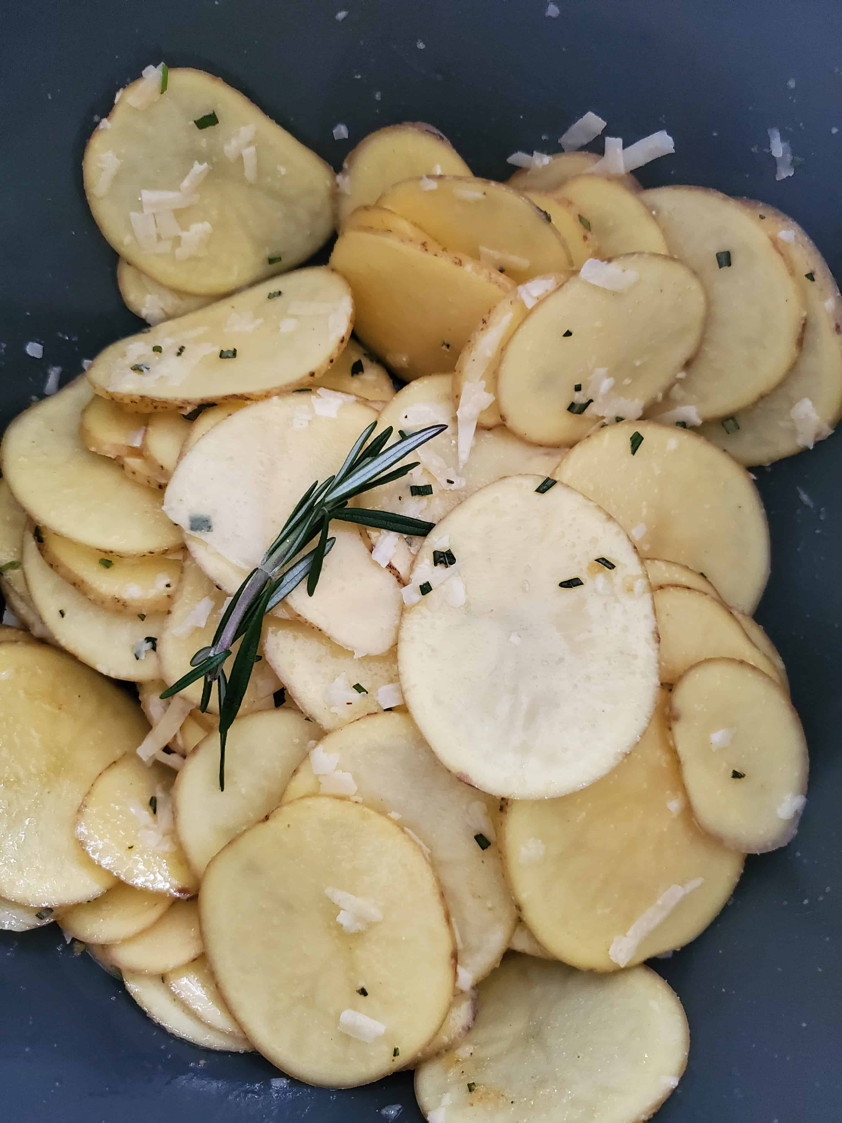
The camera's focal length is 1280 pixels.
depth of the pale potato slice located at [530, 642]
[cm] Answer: 24.5 centimeters
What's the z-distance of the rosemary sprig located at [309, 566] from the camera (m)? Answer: 0.245 meters
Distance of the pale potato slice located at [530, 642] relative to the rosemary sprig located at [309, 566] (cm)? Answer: 4.5 centimeters
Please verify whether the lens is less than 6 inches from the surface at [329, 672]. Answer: no
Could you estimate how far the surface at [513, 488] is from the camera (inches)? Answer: 9.8 inches
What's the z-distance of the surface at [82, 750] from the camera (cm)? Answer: 26.6 centimeters
